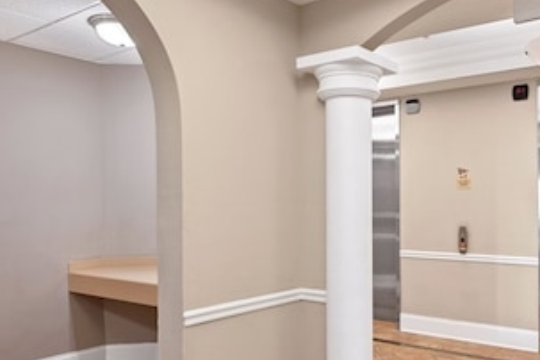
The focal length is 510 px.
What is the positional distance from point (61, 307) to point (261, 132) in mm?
2776

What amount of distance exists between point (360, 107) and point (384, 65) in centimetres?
31

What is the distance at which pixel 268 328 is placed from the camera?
10.4 ft

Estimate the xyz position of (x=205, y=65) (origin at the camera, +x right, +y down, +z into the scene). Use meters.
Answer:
(-0.32, -0.61, 2.92)

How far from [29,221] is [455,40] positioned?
4110 mm

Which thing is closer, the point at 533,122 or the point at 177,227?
the point at 177,227

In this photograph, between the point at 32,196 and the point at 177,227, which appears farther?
the point at 32,196

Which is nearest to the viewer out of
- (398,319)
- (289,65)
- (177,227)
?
(177,227)

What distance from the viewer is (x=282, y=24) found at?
3.38 meters

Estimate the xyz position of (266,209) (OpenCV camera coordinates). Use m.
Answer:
(0.00, 0.19, 3.20)

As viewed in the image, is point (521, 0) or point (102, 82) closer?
point (521, 0)

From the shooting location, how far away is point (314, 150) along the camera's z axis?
335 centimetres

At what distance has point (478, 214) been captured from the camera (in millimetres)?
5124

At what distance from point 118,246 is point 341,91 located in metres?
3.01

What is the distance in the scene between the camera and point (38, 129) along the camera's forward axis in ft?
15.8

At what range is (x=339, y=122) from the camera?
311cm

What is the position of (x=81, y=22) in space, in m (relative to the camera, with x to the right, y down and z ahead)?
(-1.33, -1.14, 4.13)

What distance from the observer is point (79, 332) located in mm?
4908

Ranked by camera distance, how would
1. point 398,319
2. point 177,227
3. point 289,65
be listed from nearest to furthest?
1. point 177,227
2. point 289,65
3. point 398,319

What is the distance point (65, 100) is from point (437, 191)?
148 inches

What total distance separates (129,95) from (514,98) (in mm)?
3735

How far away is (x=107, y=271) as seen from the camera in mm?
4791

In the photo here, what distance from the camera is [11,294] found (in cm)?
458
